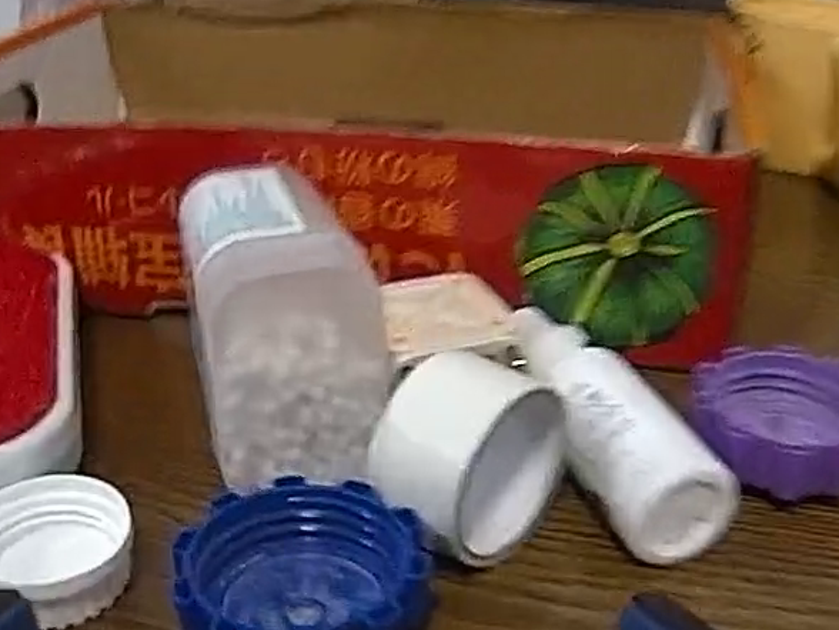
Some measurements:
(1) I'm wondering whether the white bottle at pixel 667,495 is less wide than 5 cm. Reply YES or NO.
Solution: YES
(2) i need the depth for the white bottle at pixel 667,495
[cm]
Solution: about 23.0 cm
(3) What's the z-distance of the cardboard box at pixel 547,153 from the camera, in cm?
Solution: about 29.6 cm
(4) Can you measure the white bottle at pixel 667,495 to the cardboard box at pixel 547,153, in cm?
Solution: about 11.1 cm
